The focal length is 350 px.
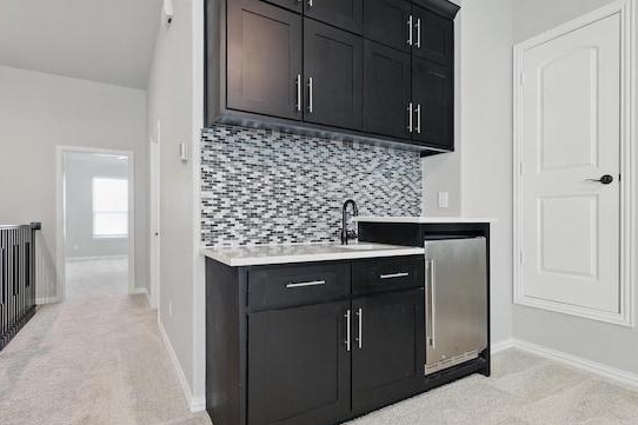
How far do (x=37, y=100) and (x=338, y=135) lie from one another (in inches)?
177

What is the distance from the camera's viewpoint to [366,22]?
2.23 meters

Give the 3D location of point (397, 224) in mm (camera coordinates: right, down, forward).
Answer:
(499, 76, 2270)

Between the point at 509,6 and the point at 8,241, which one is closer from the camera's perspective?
the point at 509,6

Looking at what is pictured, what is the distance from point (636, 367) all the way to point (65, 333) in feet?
14.7

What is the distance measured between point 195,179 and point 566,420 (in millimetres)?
2352

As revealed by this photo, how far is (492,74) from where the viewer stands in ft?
9.47

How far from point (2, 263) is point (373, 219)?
3.62 metres

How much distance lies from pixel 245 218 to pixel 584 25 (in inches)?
106

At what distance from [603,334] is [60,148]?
604 centimetres

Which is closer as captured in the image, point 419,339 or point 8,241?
point 419,339

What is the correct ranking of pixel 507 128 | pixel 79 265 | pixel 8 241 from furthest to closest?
pixel 79 265 > pixel 8 241 > pixel 507 128

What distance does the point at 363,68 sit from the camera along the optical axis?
7.32 feet

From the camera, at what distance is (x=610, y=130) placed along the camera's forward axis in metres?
2.37

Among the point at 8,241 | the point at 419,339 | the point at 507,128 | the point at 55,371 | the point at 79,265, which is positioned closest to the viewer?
the point at 419,339

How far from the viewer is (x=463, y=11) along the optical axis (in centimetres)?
272

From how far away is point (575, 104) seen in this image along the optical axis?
2552 mm

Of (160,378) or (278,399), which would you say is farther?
(160,378)

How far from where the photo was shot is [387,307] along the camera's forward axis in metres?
1.91

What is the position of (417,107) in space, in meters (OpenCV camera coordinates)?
(0.69, -0.74, 2.51)

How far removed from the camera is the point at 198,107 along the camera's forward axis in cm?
200

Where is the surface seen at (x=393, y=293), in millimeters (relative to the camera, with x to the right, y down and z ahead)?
(408, 444, 1937)

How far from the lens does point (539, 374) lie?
2396 mm
